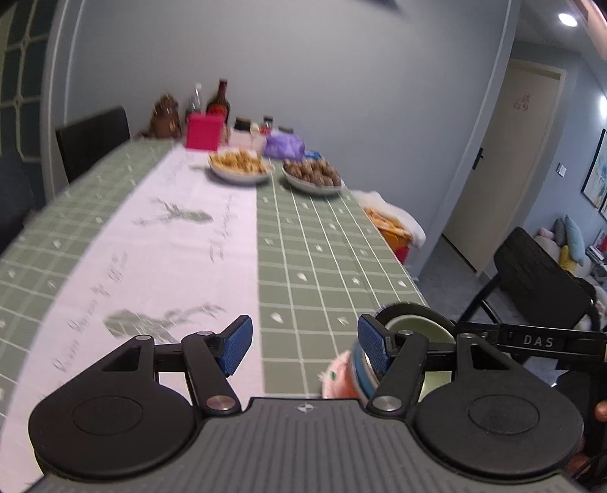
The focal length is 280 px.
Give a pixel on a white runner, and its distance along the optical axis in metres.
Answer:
(159, 243), 0.435 metres

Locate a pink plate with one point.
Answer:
(338, 383)

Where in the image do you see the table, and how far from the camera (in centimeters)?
[323, 266], 50.5 centimeters

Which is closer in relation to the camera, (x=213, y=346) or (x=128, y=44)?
(x=213, y=346)

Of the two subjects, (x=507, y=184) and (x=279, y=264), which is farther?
(x=507, y=184)

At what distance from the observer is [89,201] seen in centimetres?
47.3

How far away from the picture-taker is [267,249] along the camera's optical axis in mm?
504

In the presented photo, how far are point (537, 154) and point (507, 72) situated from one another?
983 mm

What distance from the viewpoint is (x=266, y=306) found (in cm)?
38.6

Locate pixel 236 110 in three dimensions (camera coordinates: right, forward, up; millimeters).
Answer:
(-276, 1036, 586)

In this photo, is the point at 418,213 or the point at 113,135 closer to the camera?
the point at 113,135

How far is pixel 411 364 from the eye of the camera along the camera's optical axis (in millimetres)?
77

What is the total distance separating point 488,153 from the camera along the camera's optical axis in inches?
87.71

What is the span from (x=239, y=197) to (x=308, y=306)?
1.177 feet

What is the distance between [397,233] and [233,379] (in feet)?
3.13

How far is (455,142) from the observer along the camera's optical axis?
1.28 meters

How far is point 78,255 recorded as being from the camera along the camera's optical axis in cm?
34.8

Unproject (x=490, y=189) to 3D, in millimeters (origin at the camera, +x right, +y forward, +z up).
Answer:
(1760, 2211, 603)

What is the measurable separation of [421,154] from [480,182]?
1554mm

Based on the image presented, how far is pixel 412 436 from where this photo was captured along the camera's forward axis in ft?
0.16
